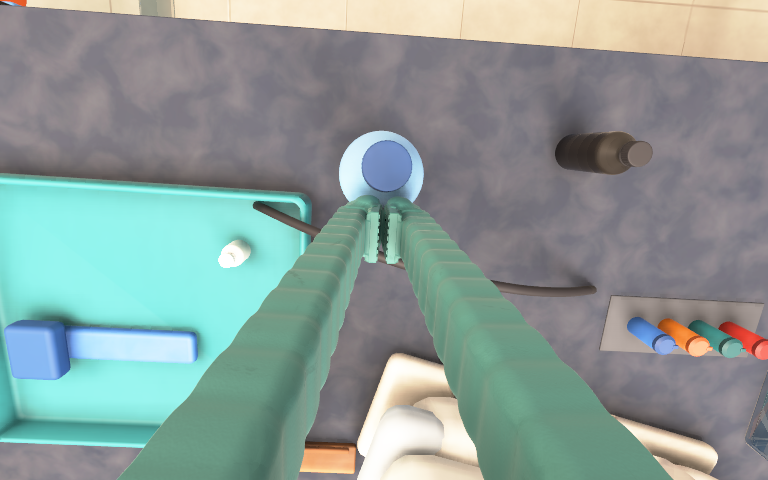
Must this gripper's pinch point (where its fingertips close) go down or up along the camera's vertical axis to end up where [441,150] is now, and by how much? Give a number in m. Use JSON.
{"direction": "up", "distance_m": 0.102}

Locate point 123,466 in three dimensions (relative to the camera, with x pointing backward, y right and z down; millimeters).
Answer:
(-580, -397, 345)

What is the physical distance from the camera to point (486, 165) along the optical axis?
1.582 feet

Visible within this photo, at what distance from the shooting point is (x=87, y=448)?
1.874 feet

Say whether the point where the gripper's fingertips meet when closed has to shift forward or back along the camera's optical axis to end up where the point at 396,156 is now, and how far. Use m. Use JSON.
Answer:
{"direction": "back", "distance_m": 0.051}

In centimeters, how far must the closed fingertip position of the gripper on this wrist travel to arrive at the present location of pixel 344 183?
5.1

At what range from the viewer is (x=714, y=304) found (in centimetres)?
53.2

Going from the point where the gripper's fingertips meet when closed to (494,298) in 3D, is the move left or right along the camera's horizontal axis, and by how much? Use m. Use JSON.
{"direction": "right", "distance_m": 0.041}

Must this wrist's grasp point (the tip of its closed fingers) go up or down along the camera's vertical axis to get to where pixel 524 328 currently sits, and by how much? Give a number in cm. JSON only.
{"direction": "down", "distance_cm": 3.7}

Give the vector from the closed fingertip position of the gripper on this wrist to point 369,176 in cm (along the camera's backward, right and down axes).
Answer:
(5.0, -0.8, -3.2)

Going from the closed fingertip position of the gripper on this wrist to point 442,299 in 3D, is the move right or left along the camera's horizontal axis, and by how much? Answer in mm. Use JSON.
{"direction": "right", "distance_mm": 24}

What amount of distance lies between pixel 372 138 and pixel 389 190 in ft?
0.238

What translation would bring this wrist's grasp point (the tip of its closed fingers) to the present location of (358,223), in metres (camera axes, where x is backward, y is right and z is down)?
(0.060, -0.015, 0.000)

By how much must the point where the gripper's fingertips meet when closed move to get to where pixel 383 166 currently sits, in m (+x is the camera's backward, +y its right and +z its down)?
(0.051, 0.001, -0.039)

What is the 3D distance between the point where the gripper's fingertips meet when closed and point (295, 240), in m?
0.223

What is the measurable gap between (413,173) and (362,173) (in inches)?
1.98

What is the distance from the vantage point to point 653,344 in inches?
19.08

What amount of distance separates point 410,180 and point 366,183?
0.037 metres

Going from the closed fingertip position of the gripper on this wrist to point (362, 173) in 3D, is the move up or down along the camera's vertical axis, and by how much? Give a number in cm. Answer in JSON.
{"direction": "up", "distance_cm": 3.7}

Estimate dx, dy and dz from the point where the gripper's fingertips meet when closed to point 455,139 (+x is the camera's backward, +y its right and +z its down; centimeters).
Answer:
(-17.1, 9.0, -11.5)
